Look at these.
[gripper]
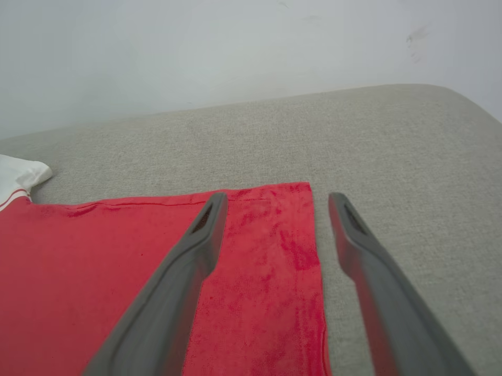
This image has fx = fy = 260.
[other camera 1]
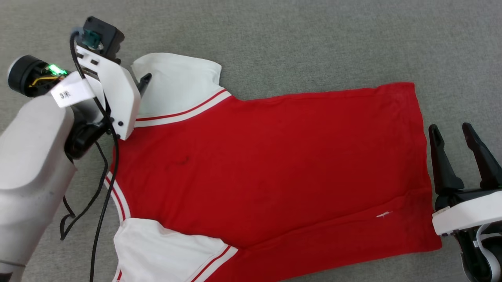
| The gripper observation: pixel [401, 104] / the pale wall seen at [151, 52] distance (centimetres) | 44.8 |
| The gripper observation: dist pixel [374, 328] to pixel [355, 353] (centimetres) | 10.7 |
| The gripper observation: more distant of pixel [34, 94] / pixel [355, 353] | pixel [34, 94] |
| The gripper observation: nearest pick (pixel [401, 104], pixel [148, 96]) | pixel [401, 104] |
